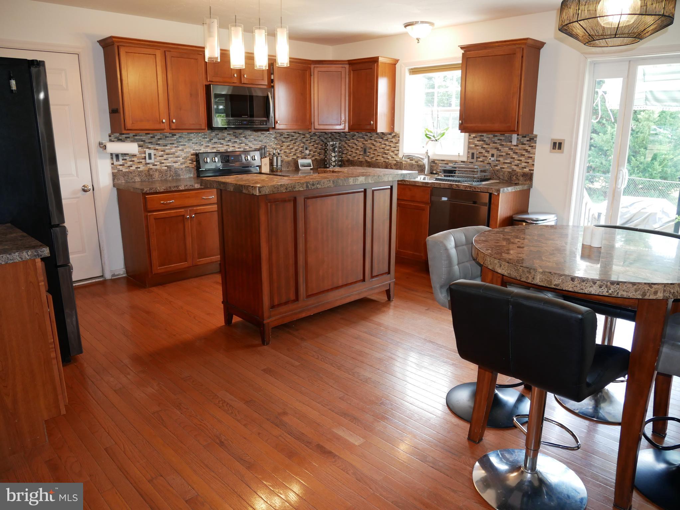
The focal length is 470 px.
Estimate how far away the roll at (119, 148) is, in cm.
429.8
